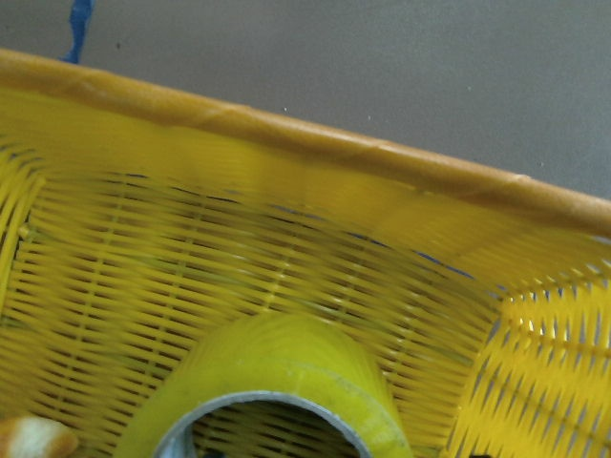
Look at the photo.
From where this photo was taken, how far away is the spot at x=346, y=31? 20 centimetres
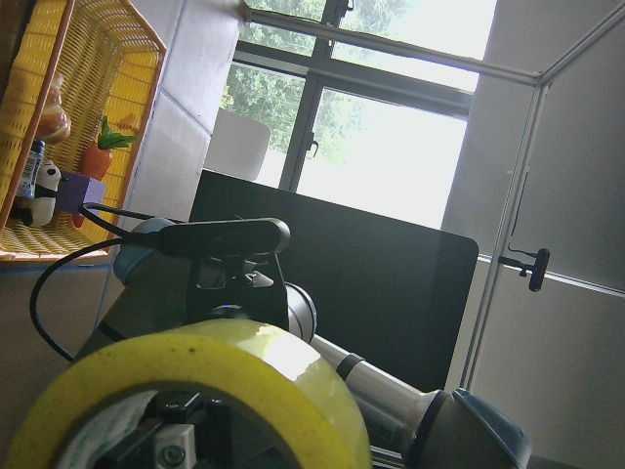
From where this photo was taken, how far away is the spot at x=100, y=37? 73 centimetres
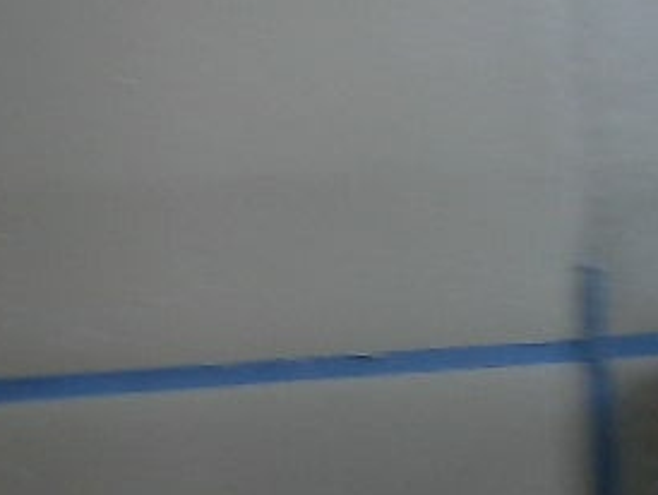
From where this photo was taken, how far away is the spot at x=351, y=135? 48 centimetres
